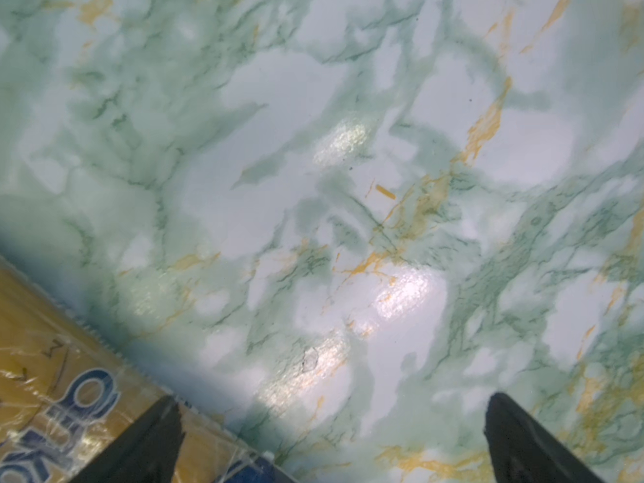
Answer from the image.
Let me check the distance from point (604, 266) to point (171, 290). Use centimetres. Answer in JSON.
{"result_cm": 20.9}
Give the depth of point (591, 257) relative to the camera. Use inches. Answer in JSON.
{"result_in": 6.3}
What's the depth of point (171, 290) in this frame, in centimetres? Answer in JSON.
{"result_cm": 14.4}
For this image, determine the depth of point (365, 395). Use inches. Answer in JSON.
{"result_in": 6.5}
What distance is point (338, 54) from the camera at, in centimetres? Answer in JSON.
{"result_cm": 12.9}
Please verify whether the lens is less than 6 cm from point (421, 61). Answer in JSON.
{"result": false}
